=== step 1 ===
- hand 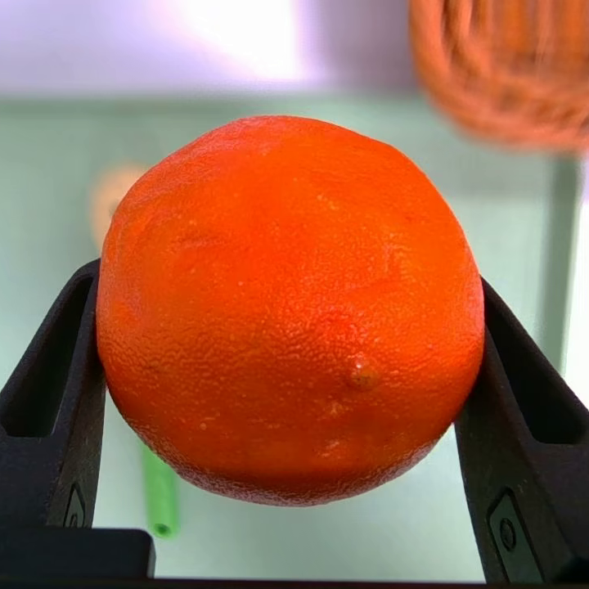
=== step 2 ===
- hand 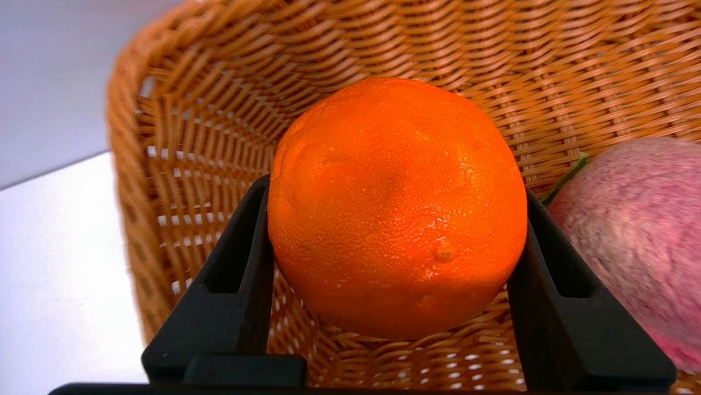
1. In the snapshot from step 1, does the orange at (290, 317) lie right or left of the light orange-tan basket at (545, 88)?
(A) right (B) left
(B)
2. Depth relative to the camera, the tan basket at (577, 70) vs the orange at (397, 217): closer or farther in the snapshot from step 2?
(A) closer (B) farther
(B)
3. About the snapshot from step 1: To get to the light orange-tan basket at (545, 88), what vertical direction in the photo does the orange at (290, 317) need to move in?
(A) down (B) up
(B)
